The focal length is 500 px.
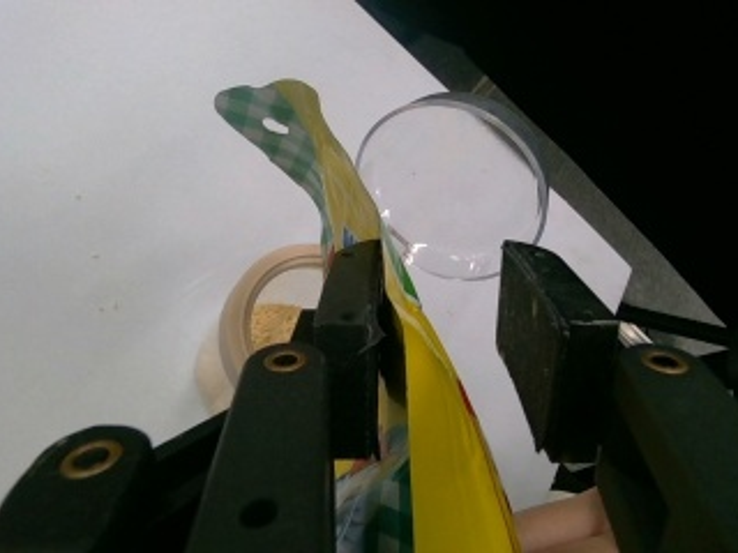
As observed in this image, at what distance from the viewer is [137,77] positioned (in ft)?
1.058

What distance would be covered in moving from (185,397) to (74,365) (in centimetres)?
5.5

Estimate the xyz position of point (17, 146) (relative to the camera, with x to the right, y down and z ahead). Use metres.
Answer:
(-0.190, -0.071, 0.278)

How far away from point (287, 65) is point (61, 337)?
9.57 inches

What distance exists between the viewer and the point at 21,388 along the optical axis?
24.1 cm

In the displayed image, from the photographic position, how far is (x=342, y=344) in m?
0.078

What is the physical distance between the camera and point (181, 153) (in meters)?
0.317

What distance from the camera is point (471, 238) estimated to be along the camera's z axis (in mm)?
212

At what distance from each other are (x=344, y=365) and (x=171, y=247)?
244 millimetres

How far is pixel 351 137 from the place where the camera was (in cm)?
37.9

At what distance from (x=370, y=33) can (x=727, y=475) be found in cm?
44.6

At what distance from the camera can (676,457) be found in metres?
0.054

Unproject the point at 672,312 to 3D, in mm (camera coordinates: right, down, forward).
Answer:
(926, 109, 1480)

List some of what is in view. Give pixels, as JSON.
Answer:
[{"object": "clear round lid", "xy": [455, 183]}, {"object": "yellow snack pouch", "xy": [427, 381]}]

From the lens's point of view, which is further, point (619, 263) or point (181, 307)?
point (619, 263)

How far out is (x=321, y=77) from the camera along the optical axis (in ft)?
1.275

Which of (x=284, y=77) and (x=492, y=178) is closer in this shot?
(x=492, y=178)

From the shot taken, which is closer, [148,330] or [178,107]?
[148,330]
